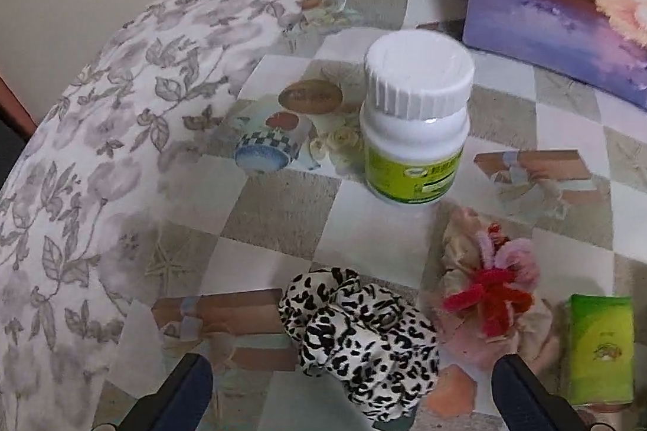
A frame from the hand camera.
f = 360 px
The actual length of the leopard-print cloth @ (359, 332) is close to 9.2 cm.
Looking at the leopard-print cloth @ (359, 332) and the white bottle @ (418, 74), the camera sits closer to the white bottle.
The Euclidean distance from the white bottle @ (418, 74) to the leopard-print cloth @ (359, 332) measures 11.9 cm.
